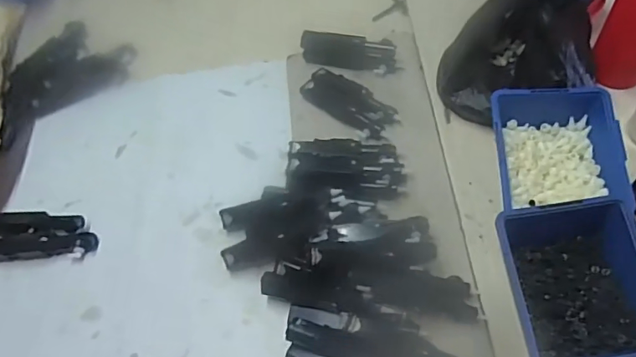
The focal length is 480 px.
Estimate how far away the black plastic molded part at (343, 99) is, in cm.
58.5
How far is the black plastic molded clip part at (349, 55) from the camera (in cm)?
61.6
